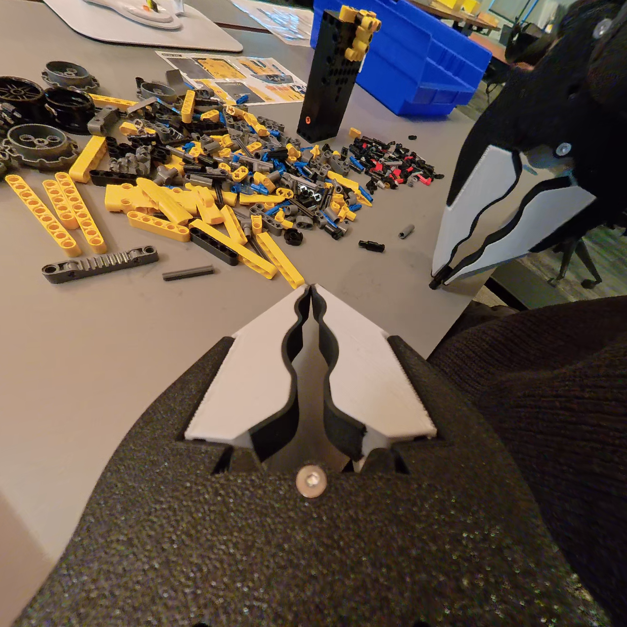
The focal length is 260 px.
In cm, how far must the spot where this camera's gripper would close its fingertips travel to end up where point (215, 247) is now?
8.0

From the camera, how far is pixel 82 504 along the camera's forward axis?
105 millimetres

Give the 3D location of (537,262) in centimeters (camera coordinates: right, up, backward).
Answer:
(157.7, 35.8, -185.3)

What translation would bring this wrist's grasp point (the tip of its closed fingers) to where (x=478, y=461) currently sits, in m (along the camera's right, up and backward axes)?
(0.037, -0.048, 0.093)

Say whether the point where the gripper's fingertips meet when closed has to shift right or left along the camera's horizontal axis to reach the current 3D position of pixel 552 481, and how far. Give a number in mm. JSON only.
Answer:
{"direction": "right", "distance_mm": 110}

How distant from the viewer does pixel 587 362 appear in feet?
0.513

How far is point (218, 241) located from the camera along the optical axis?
186mm

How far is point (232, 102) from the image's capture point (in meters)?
0.316

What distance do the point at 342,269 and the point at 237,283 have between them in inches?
3.41

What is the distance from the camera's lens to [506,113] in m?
0.143

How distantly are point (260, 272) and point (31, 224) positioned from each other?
5.47 inches

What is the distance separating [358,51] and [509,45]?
5.185 feet

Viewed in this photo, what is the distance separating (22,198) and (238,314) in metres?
0.146

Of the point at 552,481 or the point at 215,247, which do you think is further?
the point at 215,247

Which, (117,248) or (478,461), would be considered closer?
(478,461)

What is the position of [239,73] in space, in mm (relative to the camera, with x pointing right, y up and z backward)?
(-102, 332, -365)

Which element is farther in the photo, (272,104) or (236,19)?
(236,19)

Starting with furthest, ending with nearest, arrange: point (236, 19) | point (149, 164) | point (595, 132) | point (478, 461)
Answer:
point (236, 19) → point (149, 164) → point (595, 132) → point (478, 461)

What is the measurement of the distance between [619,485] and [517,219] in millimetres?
144

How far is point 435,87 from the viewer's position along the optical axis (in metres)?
0.441

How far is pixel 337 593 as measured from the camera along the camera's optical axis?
0.128 ft

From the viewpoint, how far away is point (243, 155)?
248 millimetres

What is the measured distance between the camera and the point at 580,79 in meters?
0.121

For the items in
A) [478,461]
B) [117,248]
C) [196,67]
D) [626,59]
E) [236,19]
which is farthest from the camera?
[236,19]

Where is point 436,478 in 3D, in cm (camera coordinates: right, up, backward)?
(2.6, -3.5, -5.6)

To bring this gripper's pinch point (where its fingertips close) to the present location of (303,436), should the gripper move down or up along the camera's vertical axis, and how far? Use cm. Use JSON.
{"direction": "down", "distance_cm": 8.1}

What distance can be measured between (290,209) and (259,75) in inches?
12.17
